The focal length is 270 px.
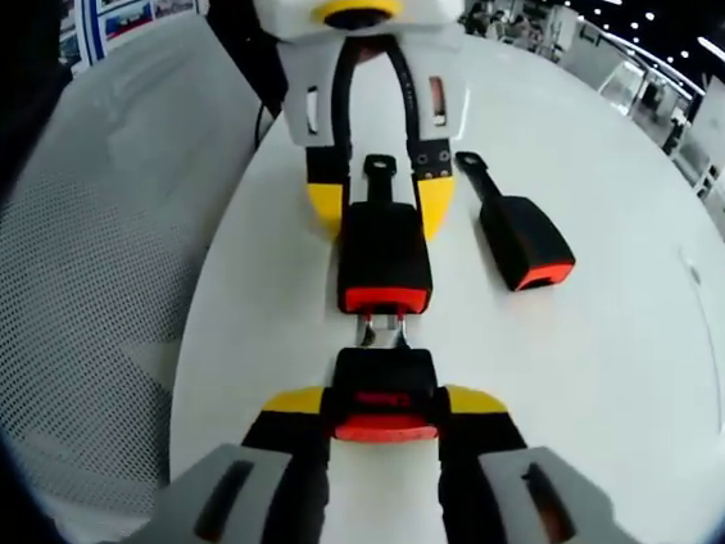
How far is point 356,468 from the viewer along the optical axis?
112mm

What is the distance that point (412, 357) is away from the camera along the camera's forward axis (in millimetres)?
126

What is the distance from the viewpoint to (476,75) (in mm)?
439

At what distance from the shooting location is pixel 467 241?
0.613 feet

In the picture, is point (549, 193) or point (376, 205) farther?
point (549, 193)

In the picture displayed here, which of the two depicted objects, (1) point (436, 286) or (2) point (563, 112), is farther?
(2) point (563, 112)

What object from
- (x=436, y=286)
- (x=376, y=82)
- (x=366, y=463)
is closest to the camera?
(x=366, y=463)

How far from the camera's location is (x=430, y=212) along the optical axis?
0.158m

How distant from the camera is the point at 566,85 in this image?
573mm

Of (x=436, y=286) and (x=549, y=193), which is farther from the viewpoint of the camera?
(x=549, y=193)

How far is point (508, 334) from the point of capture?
149mm

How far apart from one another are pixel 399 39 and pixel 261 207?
6.44 inches

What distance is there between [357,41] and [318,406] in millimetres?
165

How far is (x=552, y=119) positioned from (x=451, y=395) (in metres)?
0.503

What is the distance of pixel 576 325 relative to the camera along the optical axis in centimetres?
14.8

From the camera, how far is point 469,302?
0.530ft

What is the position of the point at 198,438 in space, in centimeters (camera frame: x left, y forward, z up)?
(9.8, 11.5, -9.7)

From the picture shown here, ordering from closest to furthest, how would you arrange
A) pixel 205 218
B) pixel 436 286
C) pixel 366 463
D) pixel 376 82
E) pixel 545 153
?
pixel 366 463, pixel 436 286, pixel 205 218, pixel 545 153, pixel 376 82

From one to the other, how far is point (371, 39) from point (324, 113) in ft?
0.162

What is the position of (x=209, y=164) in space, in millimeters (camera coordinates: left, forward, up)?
(151, 221, 104)

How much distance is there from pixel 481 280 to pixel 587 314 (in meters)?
0.095

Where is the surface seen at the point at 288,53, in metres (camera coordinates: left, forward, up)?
(0.039, 0.099, 0.108)

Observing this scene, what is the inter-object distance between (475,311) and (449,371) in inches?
1.68
